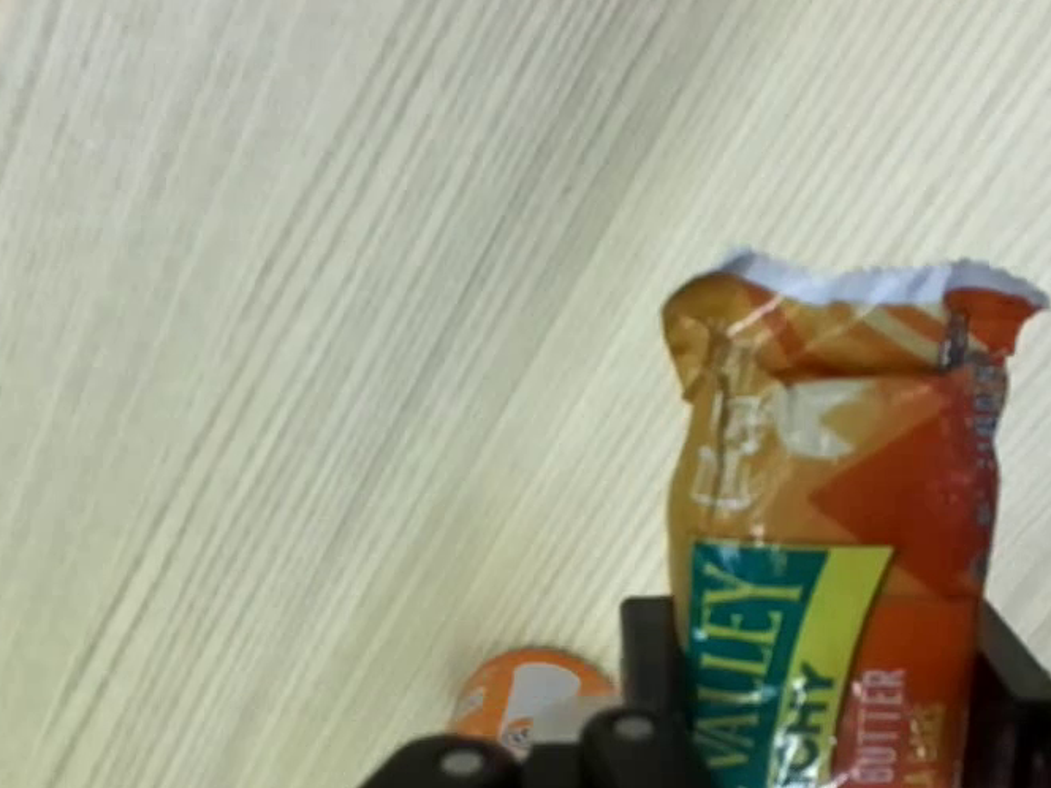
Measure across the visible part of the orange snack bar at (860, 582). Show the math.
Actual size ≈ 3.9 cm
Edge pixels: (670, 550), (980, 603)
Size in pixels = √((980 − 670)² + (603 − 550)²) = 314 px
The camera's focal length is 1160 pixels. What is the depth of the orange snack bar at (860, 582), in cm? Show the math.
Distance = focal length × actual size / size in pixels = 1160 × 3.9 / 314 = 14.4 cm
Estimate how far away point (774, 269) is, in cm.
14.4
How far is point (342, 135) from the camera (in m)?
0.321
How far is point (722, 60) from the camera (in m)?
0.308
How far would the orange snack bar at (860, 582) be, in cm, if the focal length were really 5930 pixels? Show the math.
Distance = focal length × actual size / size in pixels = 5930 × 3.9 / 314 = 73.7 cm
